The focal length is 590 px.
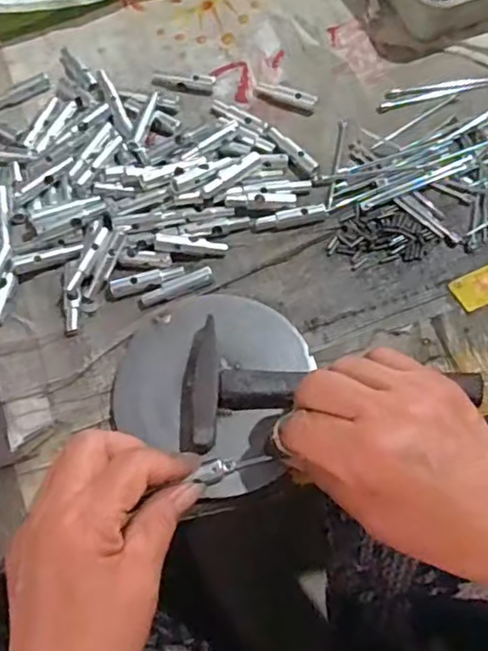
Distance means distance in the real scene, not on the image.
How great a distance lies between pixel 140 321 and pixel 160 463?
0.113 m

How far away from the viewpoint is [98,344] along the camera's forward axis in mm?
394

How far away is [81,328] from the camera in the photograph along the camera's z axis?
15.73 inches

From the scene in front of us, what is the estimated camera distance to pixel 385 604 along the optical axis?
0.477 meters

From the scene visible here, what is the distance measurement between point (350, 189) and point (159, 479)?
0.247m

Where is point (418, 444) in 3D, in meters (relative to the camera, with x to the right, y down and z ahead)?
(0.080, 0.054, 0.275)

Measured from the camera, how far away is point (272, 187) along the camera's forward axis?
0.427 meters

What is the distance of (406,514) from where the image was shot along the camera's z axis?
28.1 centimetres

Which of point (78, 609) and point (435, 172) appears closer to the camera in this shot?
point (78, 609)

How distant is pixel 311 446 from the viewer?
29.7cm

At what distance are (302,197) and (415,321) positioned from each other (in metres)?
0.119

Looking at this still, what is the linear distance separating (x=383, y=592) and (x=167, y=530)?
0.240 metres

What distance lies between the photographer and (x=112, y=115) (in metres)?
0.459

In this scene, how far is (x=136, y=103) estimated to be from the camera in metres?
0.459

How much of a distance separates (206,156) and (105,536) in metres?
0.280

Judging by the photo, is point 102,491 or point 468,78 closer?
point 102,491

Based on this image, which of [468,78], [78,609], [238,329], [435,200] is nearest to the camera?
[78,609]

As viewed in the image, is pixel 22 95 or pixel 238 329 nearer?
pixel 238 329

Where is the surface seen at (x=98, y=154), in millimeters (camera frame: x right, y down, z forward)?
(-108, -127, 432)

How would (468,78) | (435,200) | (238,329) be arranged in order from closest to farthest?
(238,329) → (435,200) → (468,78)

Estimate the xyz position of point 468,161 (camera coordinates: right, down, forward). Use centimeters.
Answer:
(16.5, -12.0, 43.3)

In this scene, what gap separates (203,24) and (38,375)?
32.6 cm

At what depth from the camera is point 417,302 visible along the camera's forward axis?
1.309ft
